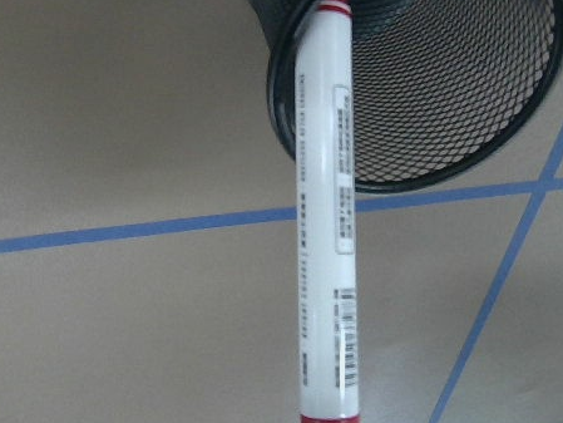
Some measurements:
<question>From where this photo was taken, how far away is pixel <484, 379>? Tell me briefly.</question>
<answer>Depth: 54.8 cm.</answer>
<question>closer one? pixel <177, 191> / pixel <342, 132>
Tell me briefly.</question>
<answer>Pixel <342, 132>, I think.</answer>
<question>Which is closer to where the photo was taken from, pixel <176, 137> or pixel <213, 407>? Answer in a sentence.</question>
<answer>It looks like pixel <176, 137> is nearer.</answer>
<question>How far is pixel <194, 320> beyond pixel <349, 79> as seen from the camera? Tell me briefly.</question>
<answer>About 25.9 cm.</answer>
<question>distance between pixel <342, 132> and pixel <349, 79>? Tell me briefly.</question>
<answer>Roughly 1.5 cm in a straight line.</answer>
